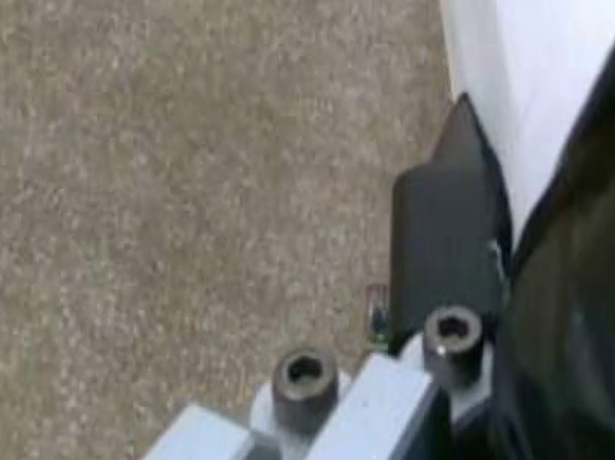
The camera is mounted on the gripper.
> distance from camera to point (5,218)?
(A) 64.4 centimeters (B) 29.5 centimeters
B
> depth of point (206,198)
(A) 63.0 centimeters (B) 8.3 centimeters (C) 32.1 centimeters (D) 16.4 centimeters
C
> camera to point (118,24) distance pls
(A) 31.6 centimeters (B) 10.6 centimeters (C) 18.3 centimeters
A
